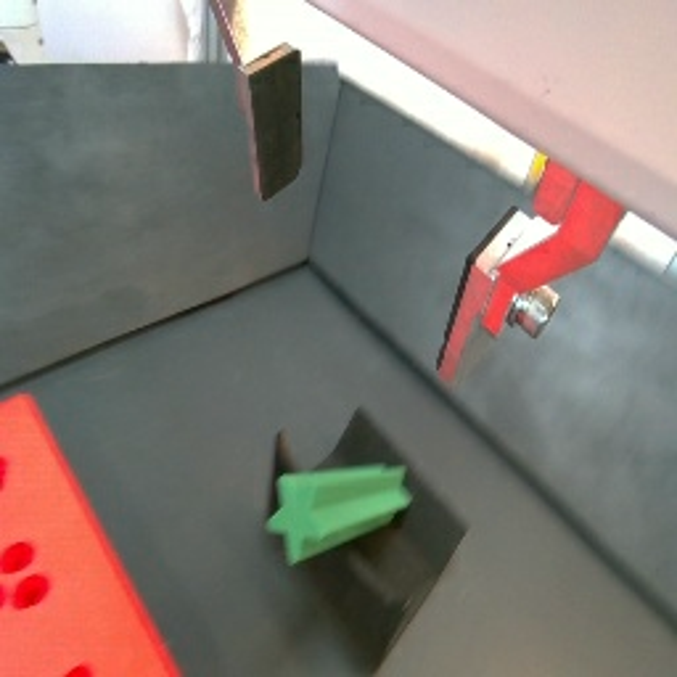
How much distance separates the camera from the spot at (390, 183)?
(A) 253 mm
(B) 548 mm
B
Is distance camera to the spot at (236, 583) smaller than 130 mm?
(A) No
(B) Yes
A
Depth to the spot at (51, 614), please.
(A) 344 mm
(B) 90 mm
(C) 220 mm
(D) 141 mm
C
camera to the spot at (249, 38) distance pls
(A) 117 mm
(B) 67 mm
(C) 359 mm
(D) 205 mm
A
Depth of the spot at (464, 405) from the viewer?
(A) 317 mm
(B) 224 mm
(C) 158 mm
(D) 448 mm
D
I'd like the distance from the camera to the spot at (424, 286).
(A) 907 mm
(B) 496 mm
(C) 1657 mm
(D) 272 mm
B
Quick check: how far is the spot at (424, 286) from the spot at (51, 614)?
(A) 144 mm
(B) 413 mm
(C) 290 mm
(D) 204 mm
B
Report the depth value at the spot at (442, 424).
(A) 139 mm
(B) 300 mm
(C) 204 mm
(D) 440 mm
D
